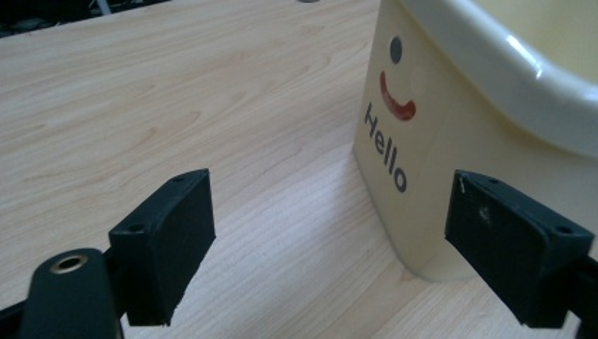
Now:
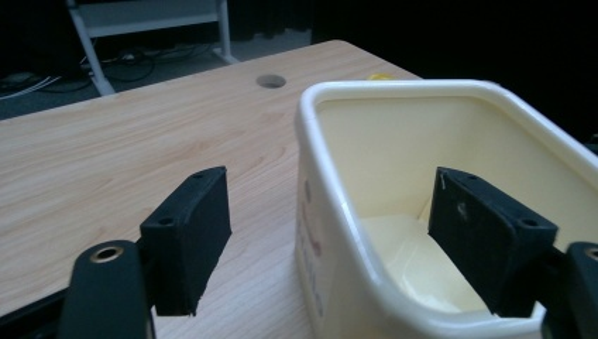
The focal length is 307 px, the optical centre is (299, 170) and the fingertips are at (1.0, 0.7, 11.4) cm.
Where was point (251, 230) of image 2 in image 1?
[306, 131]
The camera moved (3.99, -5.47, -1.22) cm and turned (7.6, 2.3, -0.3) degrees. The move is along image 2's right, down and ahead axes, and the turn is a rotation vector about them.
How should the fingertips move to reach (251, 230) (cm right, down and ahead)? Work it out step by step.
Match in image 1: (306, 131)
Lens distortion: small
With the camera's turn undone = (306, 131) rotated by (-7.6, -2.3, 0.3) degrees = (294, 172)
Shift in y = 172 - 230 = -58 px
Pixels from centre = 172 - 170 = 2 px
Depth = (focal length * move down - pixels from centre * move ahead) / shift = (307 * (-5.47) - 2 * (-1.22)) / (-58) = (-1679.29 - (-2.44)) / (-58) = -1676.85 / (-58) = 28.9 cm
Right of the camera = (x - centre x) * depth / focal length = (251 - 299) * 28.9 / 307 = -4.5 cm
Down from the camera = (y - centre y) * depth / focal length = (230 - 170) * 28.9 / 307 = 5.6 cm
Offset = (right, down, depth) - fingertips = (-4.5, 5.6, 28.9) - (1.0, 0.7, 11.4) = (-5.5, 4.9, 17.5) cm
Between the fingers? no
